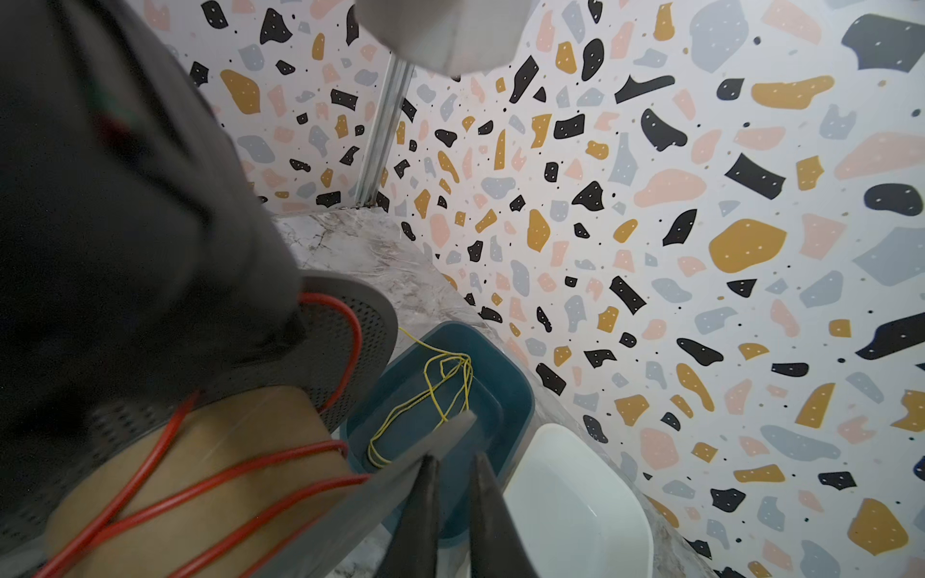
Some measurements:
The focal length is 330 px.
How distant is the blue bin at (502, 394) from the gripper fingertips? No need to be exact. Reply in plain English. Distance from the claw tips to the blue bin at (502, 394) is estimated at 16 inches.
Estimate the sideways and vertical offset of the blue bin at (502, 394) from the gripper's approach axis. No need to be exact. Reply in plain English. To center the blue bin at (502, 394) on the tool axis, the gripper moves 3 inches right and 10 inches down.
